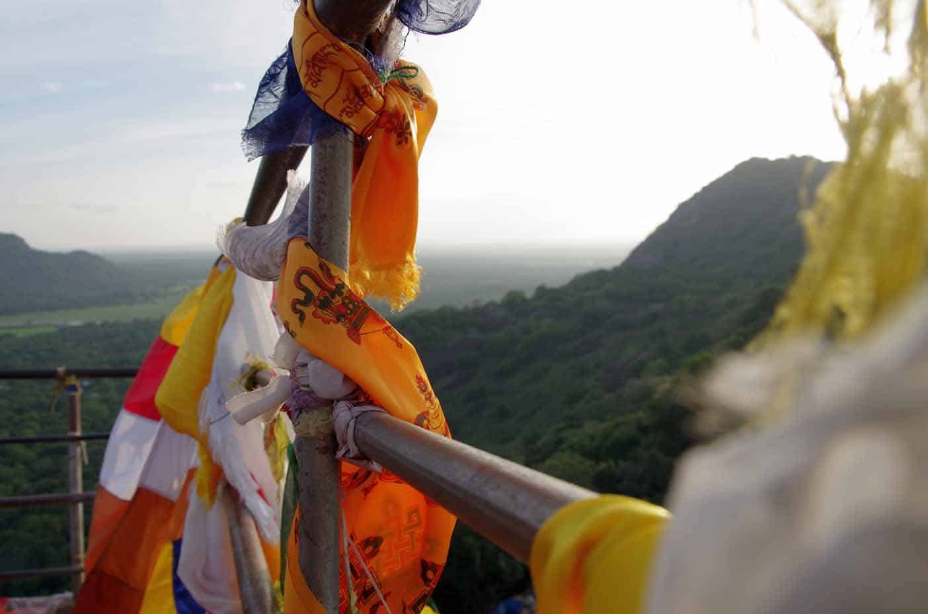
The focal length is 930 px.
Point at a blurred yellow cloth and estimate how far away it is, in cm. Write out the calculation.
Location: (197, 370)
Edges: (197, 492), (222, 259)
Apparent span = √((222 − 197)² + (492 − 259)²) = 234 px
Actual span ≈ 41.9 cm
Depth = focal length × actual span ÷ apparent span = 930 × 41.9 ÷ 234 = 166.5 cm
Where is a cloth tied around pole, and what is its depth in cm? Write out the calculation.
Location: (307, 395)
Edges: (272, 381), (379, 466)
Apparent span = √((379 − 272)² + (466 − 381)²) = 137 px
Actual span ≈ 16.7 cm
Depth = focal length × actual span ÷ apparent span = 930 × 16.7 ÷ 137 = 113.4 cm
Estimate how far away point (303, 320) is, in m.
1.129
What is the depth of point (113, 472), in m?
1.949
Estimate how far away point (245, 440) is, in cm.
155.9
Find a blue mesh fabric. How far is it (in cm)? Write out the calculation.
Location: (283, 112)
Edges: (272, 152), (289, 43)
Apparent span = √((289 − 272)² + (152 − 43)²) = 110 px
Actual span ≈ 15.4 cm
Depth = focal length × actual span ÷ apparent span = 930 × 15.4 ÷ 110 = 130.2 cm
